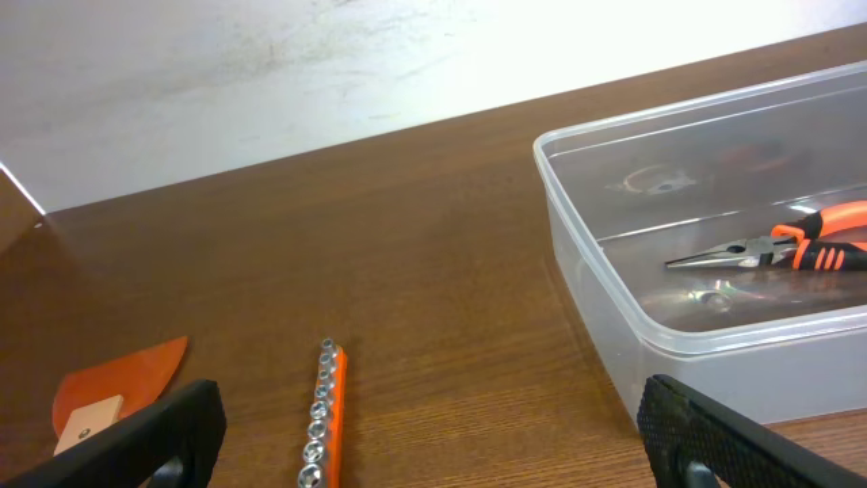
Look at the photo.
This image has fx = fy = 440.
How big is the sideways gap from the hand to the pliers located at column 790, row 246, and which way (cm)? right: 23.8 cm
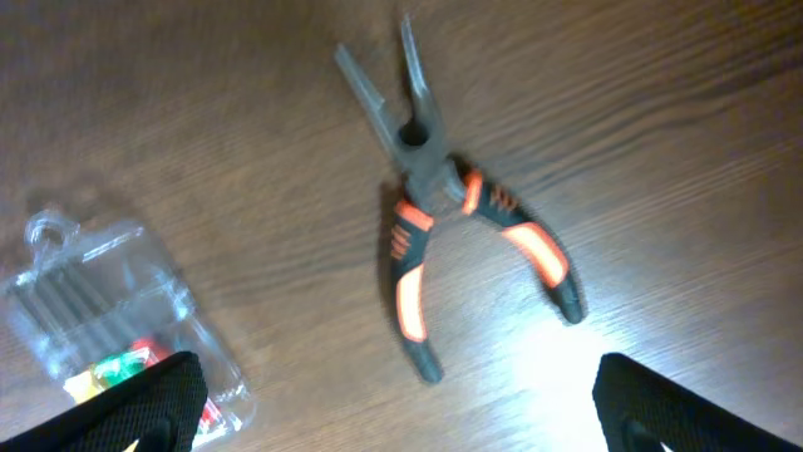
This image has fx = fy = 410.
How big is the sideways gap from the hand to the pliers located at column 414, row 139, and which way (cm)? right: 0.7 cm
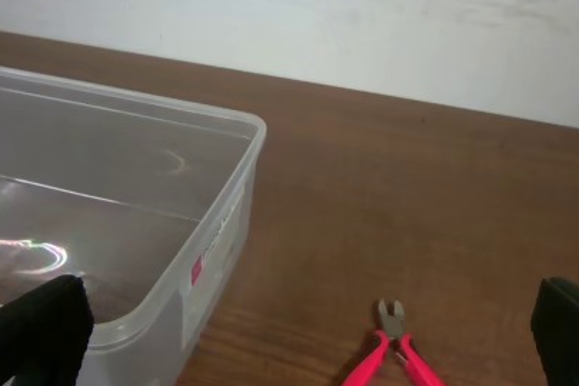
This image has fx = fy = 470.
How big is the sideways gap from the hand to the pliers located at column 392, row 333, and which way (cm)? right: 4.9 cm
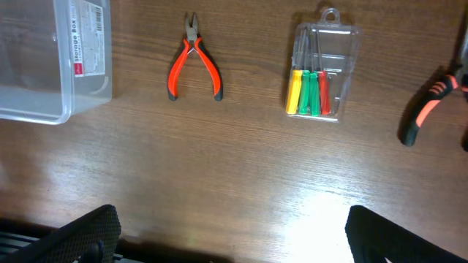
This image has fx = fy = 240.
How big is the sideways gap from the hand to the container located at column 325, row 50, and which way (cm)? right: 11.3 cm
